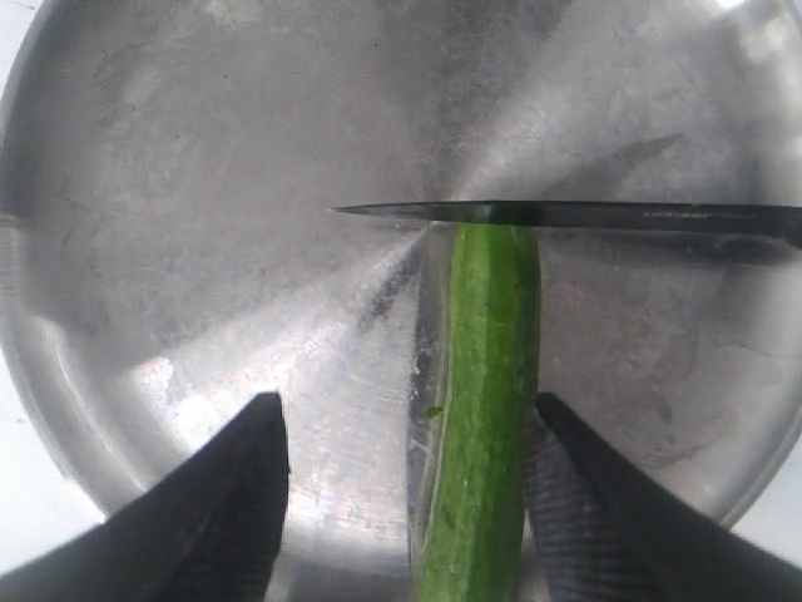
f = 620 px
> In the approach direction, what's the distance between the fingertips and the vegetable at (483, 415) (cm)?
3.5 cm along the approach axis.
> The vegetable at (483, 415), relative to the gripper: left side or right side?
For the vegetable at (483, 415), it's right.
